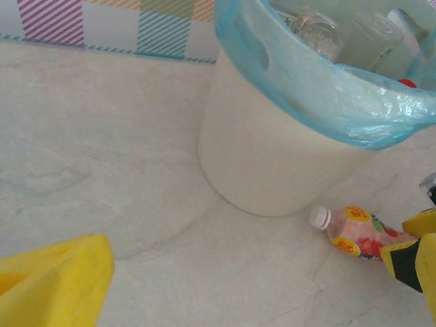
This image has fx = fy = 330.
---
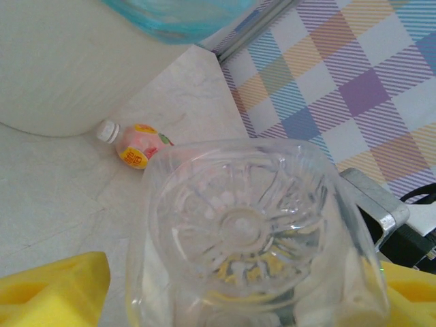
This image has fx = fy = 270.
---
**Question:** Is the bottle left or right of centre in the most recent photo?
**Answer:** left

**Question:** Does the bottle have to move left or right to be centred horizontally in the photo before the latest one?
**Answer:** left

